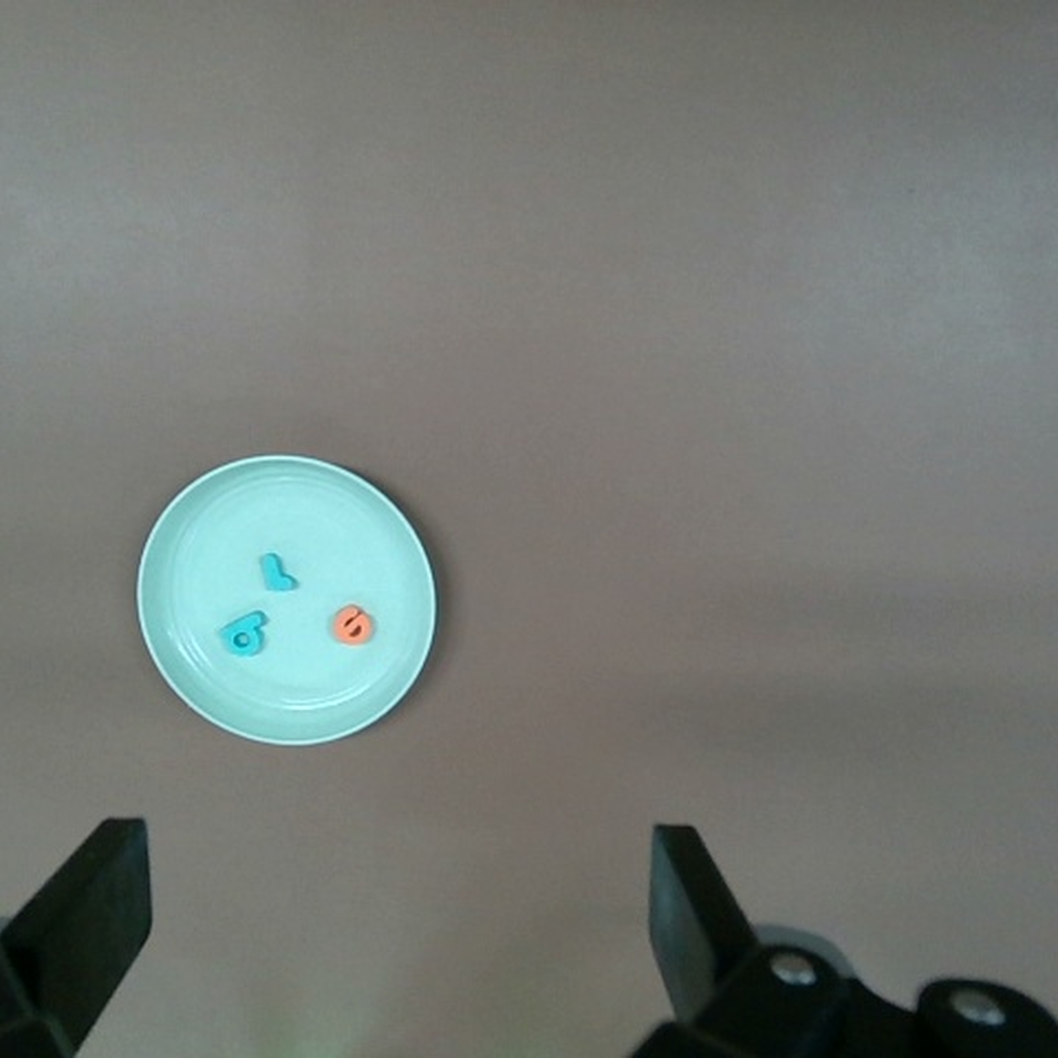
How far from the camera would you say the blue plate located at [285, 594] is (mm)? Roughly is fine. About 582mm
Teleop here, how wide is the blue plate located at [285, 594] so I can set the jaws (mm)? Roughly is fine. About 198mm
